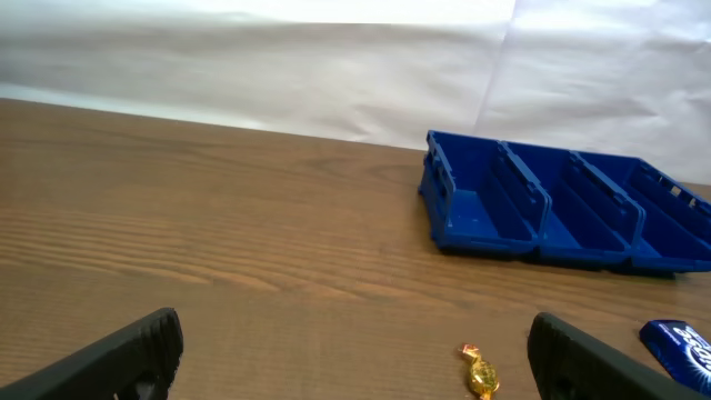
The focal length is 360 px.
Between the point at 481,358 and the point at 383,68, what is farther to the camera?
the point at 383,68

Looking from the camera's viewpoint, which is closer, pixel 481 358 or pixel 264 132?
pixel 481 358

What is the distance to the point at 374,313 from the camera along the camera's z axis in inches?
12.12

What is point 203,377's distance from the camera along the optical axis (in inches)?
9.59

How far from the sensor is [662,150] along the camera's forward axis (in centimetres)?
59.3

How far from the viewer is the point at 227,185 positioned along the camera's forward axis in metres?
0.45

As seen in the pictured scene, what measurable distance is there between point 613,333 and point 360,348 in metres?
0.23

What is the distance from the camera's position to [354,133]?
0.59m

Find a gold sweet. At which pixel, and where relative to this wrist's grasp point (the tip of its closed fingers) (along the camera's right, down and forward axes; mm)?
[481,373], offset (98, 91, 166)

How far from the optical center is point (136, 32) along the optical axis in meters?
0.53

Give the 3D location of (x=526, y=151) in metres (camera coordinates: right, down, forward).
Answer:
(0.236, -0.065, 0.474)

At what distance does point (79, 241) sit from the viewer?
0.33 meters

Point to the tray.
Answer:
(556, 211)

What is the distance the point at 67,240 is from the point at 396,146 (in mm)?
454

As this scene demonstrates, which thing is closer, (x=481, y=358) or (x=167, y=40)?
(x=481, y=358)

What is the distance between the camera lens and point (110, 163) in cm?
45.3

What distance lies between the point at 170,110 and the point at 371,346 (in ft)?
1.67

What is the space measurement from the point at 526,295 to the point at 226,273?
0.940ft

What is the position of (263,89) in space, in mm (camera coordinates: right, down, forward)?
(-131, -175, 563)
